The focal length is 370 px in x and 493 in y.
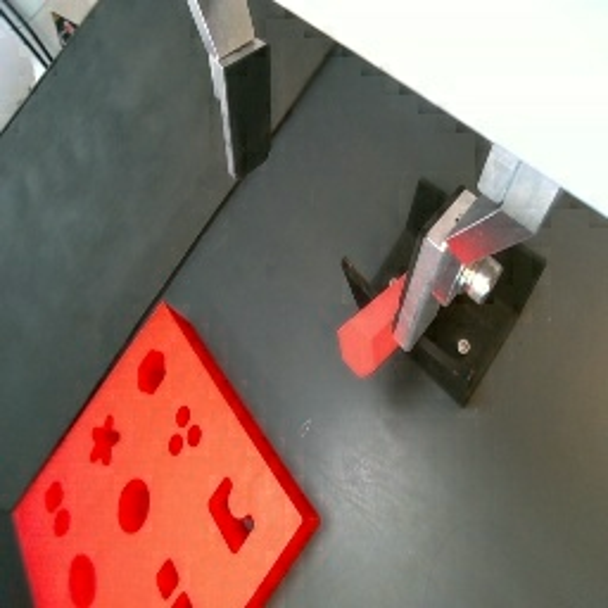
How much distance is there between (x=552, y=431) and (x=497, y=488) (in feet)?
0.18

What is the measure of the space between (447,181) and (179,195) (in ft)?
1.01

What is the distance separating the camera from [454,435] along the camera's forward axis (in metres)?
0.31

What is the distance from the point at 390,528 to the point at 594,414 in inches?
6.71

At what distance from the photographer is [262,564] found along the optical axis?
28.7 cm

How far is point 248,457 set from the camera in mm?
316

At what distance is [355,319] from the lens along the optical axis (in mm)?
248

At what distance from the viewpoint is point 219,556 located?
300 millimetres

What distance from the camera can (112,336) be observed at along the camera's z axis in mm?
457

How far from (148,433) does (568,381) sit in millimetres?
370

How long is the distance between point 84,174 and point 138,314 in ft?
0.45

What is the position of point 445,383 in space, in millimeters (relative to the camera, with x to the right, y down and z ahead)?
(121, 47, 301)

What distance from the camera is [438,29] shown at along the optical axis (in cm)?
6.9

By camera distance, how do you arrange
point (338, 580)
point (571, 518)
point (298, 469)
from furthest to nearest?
1. point (298, 469)
2. point (338, 580)
3. point (571, 518)

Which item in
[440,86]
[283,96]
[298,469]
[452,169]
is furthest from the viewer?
[283,96]

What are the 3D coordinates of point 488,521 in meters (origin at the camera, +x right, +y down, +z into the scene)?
(0.149, 0.125, 0.286)

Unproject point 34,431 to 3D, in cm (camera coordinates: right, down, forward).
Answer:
(-31.8, 11.3, 44.6)

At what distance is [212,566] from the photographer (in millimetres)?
300

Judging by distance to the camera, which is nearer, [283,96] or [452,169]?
[452,169]

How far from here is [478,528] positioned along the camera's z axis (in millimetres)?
287

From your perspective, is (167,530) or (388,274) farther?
(388,274)

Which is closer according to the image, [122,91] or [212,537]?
[212,537]

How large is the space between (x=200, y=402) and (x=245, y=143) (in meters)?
0.23
